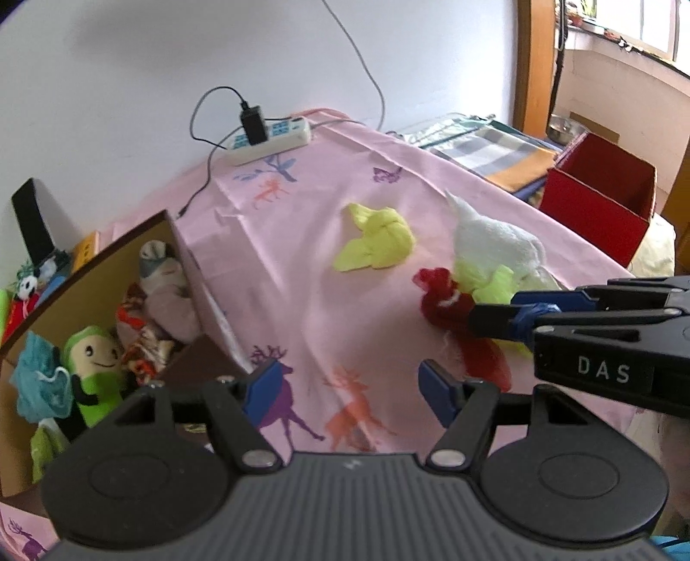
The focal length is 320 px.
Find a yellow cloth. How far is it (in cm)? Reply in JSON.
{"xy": [375, 244], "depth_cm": 31.8}
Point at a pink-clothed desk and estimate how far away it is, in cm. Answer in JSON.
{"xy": [302, 268], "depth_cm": 35.1}
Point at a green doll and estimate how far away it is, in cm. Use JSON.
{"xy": [93, 363], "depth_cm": 23.1}
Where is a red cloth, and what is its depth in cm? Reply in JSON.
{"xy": [449, 307], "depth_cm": 25.8}
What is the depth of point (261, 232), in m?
0.405
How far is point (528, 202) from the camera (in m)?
0.546
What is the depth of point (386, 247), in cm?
31.3
